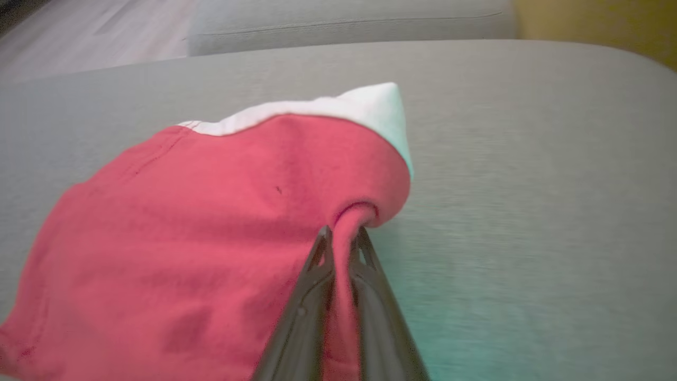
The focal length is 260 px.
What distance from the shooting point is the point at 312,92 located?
22.1cm

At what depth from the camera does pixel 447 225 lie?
0.488ft

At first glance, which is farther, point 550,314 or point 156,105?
point 156,105

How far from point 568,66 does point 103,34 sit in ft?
6.488

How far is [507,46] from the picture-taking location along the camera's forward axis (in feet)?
0.806

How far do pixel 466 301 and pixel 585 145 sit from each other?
0.147m

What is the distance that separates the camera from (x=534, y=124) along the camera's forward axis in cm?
18.6

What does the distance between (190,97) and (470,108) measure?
0.797 ft

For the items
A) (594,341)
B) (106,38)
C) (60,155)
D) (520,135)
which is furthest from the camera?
(106,38)

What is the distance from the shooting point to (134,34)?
1.246m

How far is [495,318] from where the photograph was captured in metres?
0.124

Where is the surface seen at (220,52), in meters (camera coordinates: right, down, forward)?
(-0.195, -0.262, 0.420)

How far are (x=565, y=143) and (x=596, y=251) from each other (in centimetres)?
8.1

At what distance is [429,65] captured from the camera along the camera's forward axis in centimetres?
23.5

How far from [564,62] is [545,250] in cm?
20.4

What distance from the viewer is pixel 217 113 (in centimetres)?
21.5

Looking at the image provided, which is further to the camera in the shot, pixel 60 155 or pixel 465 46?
pixel 465 46

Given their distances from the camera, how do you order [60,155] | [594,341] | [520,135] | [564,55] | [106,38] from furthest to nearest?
[106,38] > [564,55] > [60,155] > [520,135] > [594,341]

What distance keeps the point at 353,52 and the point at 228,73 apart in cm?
12.7

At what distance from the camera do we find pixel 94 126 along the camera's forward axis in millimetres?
227

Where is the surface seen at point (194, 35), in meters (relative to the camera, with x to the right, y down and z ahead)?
(-0.244, -0.298, 0.428)

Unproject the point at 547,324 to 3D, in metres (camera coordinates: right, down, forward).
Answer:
(0.100, 0.054, 0.121)
